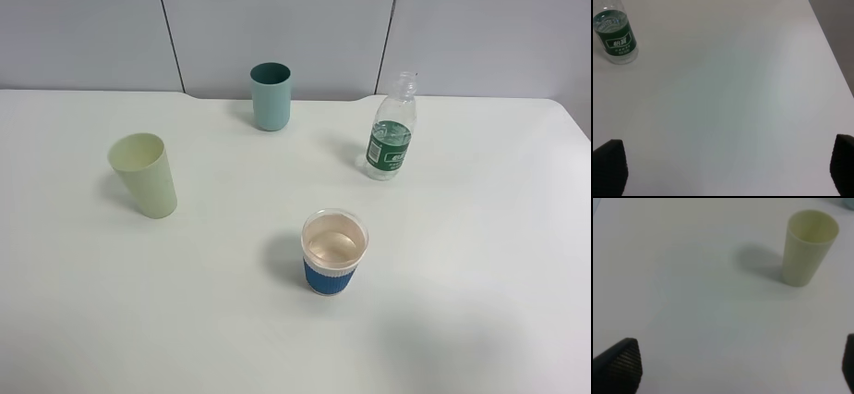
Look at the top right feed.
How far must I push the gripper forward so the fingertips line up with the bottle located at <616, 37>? 32.4 cm from the fingertips.
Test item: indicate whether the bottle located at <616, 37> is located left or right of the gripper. Left, judging by the image.
